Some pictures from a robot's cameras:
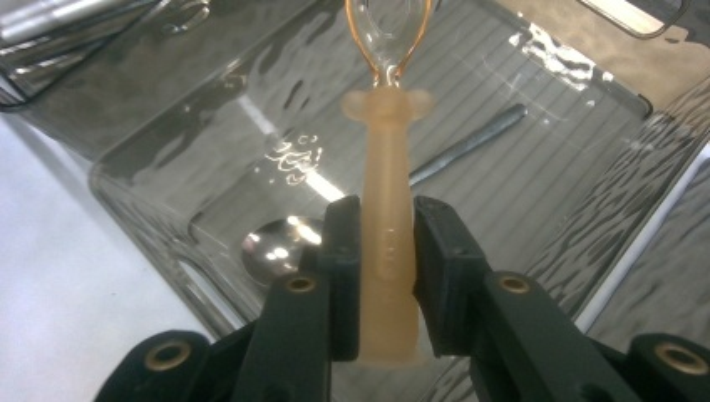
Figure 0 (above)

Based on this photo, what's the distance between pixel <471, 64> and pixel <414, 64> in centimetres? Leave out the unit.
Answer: 3.7
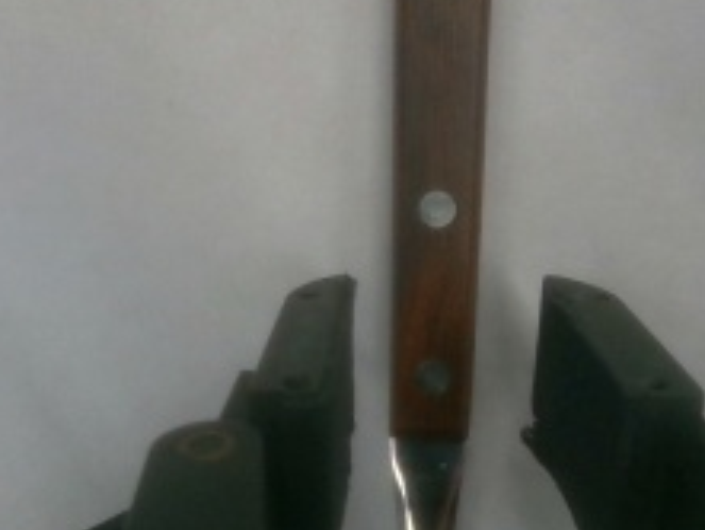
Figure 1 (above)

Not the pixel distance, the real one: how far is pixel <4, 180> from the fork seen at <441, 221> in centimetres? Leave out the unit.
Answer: 7.9
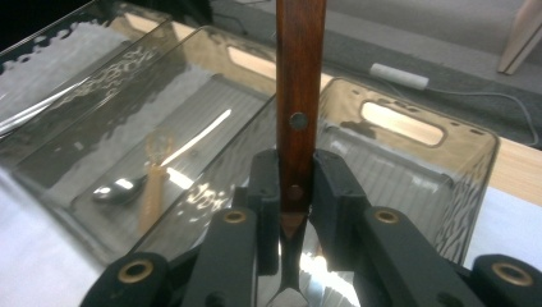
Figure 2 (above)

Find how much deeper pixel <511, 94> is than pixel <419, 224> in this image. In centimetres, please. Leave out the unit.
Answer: 102.2
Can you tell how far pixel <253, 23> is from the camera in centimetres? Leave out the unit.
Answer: 171.0
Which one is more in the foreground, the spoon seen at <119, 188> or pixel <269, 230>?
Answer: pixel <269, 230>
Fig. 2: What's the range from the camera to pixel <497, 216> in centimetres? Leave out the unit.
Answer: 26.9
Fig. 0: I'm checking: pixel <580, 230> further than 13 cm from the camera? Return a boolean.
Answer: True
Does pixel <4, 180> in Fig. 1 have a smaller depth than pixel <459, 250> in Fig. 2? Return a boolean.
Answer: True
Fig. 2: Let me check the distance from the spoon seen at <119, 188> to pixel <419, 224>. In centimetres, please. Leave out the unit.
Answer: 30.6
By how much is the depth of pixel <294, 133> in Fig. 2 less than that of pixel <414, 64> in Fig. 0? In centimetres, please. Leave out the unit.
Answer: 15.1
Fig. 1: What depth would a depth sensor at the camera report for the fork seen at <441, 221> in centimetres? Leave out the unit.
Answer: 11.2
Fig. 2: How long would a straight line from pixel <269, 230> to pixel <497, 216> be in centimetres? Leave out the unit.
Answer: 30.0
